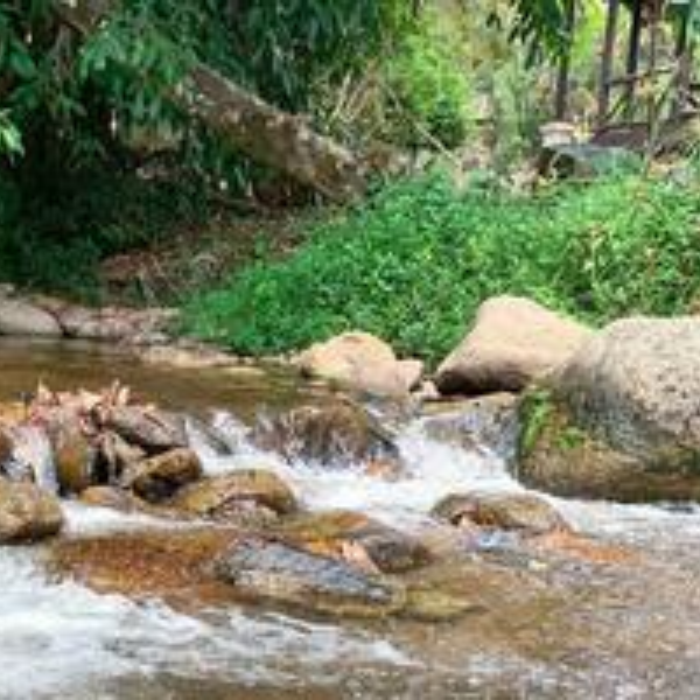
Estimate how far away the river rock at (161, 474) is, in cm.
734.8
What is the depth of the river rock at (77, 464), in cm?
739.1
